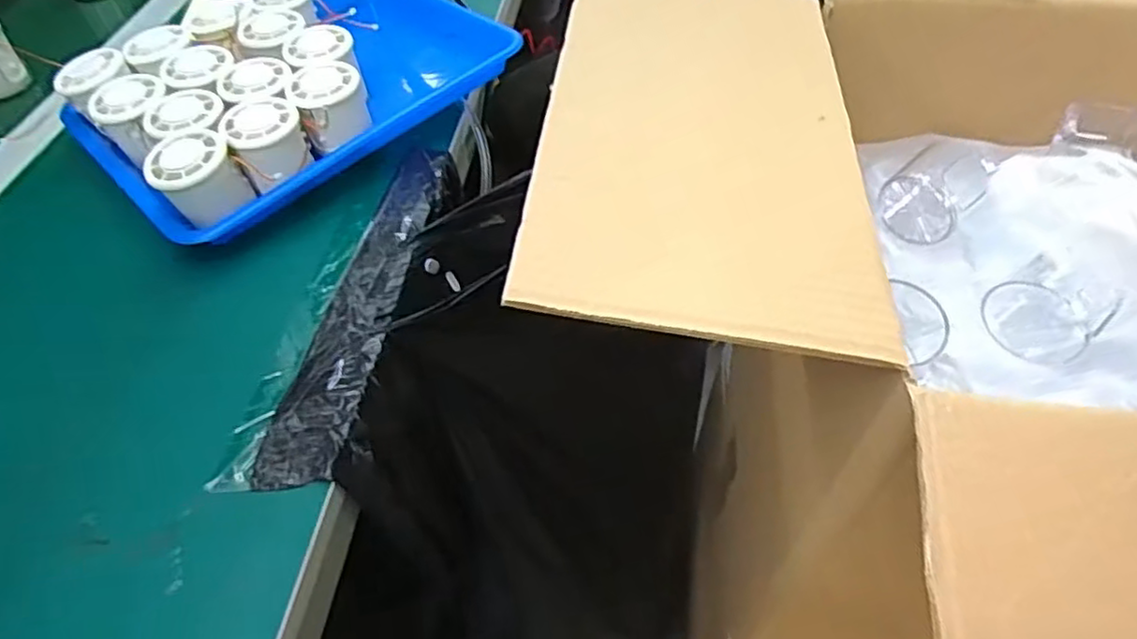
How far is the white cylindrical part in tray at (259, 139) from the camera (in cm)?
51.2
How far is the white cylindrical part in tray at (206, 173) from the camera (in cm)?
49.1
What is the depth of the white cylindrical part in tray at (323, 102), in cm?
53.6
